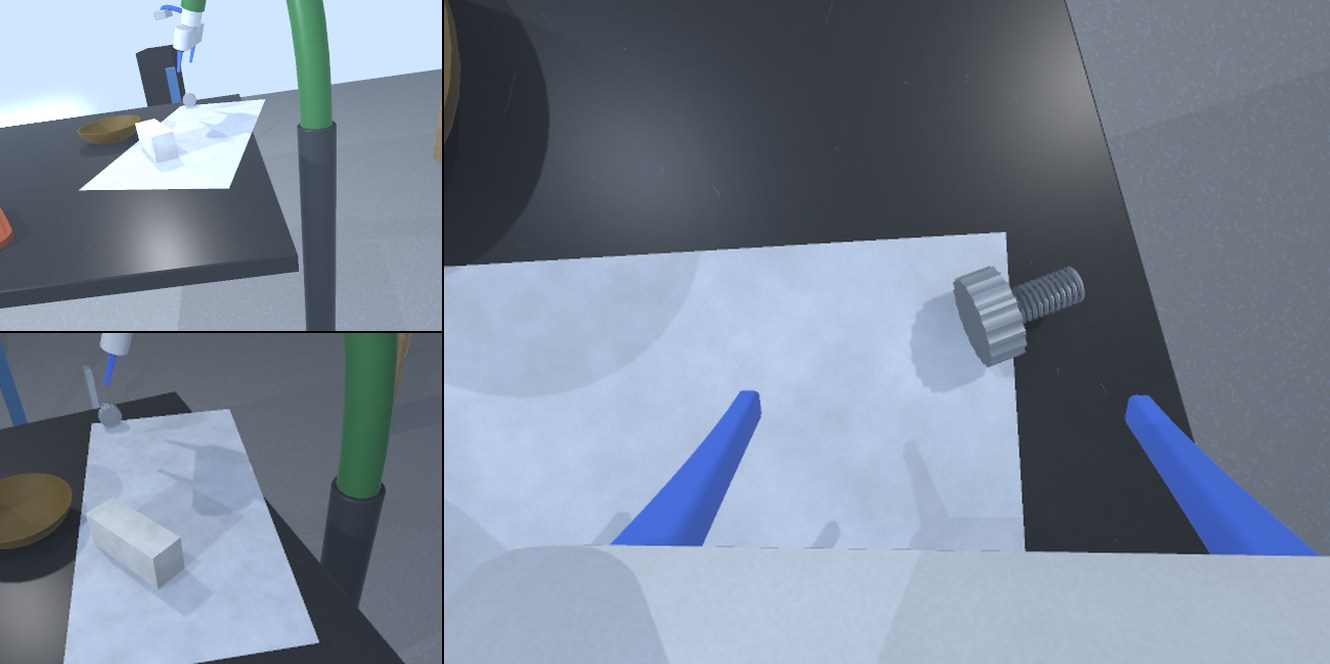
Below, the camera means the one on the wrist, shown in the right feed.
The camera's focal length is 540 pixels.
Input: What's the camera's distance to the point at <622, 467>? Answer in centimeters. Round it. Number only.
Output: 29
Input: what is distance of the bolt seen at <1000, 312> to the camera
Answer in centimeters. Round it. Number only.
Output: 25
Input: Estimate how far the bolt seen at <1000, 312> lies from the point at <918, 49> in the physical scene. Answer in centimeters. Round it. Number only.
Output: 15
Input: Tell me the distance between the camera and the point at <932, 189>. Answer in centimeters. Round it. Number only.
Output: 30
